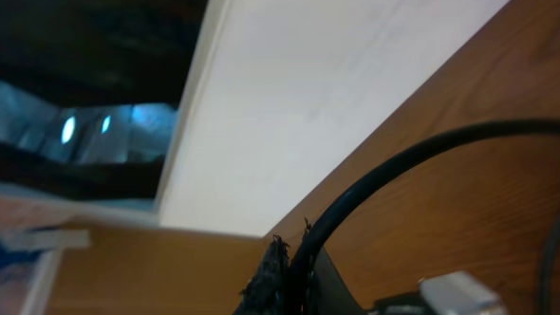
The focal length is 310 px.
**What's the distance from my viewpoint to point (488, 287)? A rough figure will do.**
37 cm.

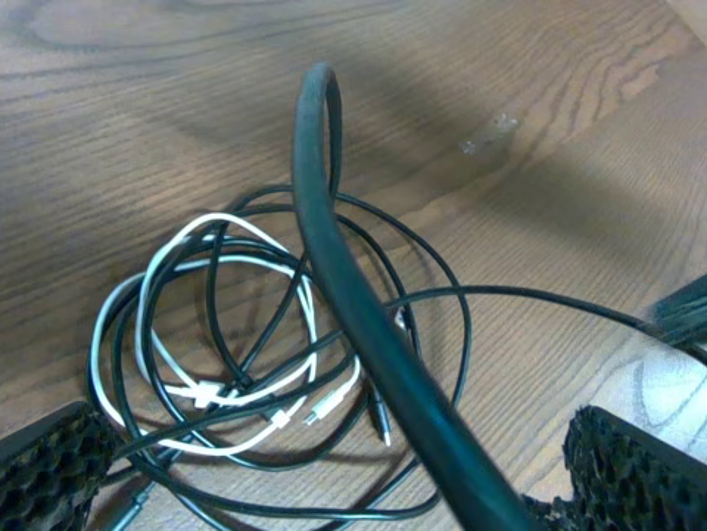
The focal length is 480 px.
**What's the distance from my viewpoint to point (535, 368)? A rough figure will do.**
34 cm.

